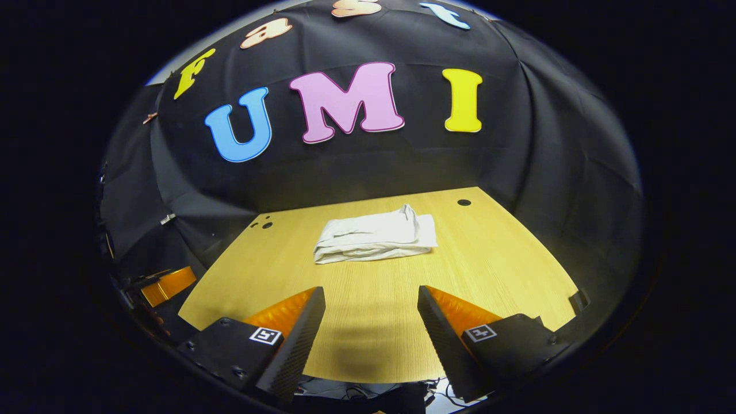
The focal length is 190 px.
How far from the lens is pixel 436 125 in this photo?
1.928ft

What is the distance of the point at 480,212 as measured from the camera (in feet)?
1.93

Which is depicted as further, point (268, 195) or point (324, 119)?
point (268, 195)

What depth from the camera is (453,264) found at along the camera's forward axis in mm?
416

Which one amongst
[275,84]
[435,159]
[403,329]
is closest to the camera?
[403,329]

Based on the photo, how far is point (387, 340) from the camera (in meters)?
0.27

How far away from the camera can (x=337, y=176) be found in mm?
731

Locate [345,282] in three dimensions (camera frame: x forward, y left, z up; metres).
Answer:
(0.430, 0.060, -0.203)

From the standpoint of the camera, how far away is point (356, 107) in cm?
53.3

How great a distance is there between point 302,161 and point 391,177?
371 millimetres

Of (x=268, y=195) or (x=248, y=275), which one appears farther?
(x=268, y=195)

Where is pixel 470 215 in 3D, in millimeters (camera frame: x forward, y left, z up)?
(583, -359, -17)

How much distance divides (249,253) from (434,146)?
866 mm

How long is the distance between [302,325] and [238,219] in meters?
1.02

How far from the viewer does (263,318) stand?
0.276 ft

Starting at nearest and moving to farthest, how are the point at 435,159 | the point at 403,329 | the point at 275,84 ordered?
the point at 403,329 → the point at 275,84 → the point at 435,159

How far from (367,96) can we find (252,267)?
2.532 ft

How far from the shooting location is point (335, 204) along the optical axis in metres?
0.84

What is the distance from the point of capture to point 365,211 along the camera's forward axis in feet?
2.44

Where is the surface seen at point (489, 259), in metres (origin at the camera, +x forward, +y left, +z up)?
(0.396, -0.315, -0.142)

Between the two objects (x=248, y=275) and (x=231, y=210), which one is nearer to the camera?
(x=248, y=275)

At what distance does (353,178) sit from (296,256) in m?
0.41

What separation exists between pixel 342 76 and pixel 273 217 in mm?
784
